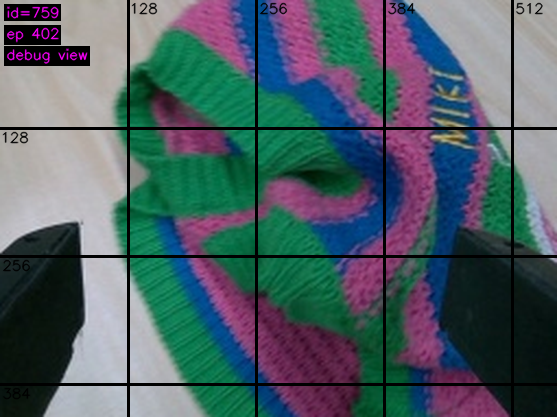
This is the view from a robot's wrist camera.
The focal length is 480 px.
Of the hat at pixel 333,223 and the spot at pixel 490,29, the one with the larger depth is the spot at pixel 490,29.
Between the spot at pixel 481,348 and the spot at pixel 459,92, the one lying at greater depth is the spot at pixel 459,92.
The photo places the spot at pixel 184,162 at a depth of 0.180 m.
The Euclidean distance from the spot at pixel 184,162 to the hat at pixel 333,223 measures 0.062 m.
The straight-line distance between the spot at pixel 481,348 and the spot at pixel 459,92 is 0.105 m.
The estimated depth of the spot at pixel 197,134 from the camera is 0.185 m.
